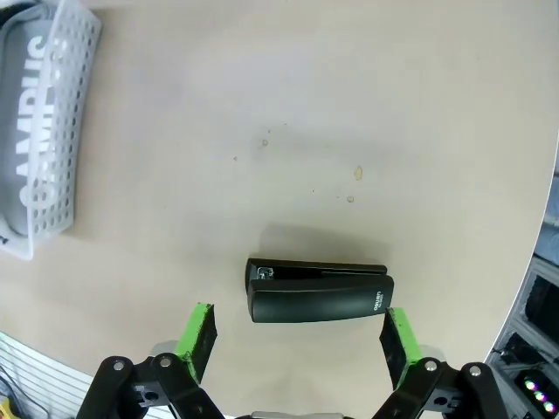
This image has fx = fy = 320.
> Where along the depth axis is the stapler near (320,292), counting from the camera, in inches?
It's roughly 8.7 inches from the lens.
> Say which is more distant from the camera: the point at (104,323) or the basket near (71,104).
The point at (104,323), I'd say.
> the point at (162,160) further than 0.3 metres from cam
No.
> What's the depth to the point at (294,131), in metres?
Its depth is about 0.240 metres.
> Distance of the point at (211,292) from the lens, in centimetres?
Approximately 27.1 centimetres.
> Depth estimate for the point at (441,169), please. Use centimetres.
About 24.5 centimetres from the camera.
